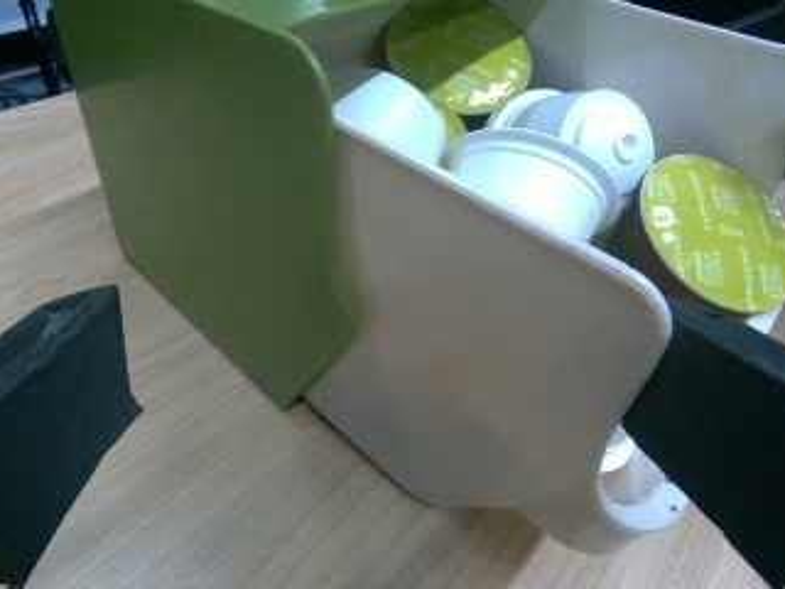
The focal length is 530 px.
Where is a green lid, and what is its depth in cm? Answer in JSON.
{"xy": [719, 236], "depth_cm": 15.0}
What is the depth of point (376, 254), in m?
0.11
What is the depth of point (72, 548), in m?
0.16
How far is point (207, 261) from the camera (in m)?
0.18
